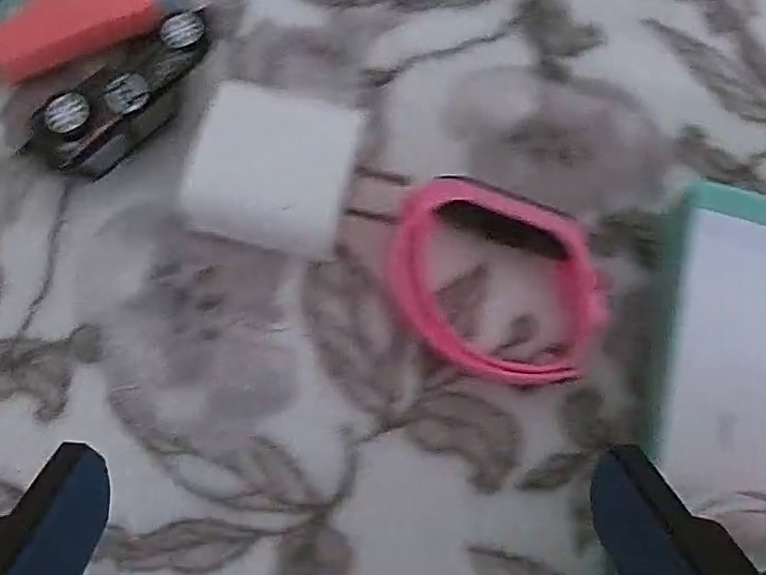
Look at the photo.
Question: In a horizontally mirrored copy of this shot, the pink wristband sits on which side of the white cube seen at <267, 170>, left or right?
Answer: Left

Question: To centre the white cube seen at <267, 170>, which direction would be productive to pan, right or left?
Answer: Left

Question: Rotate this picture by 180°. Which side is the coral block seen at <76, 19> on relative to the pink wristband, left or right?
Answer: Right

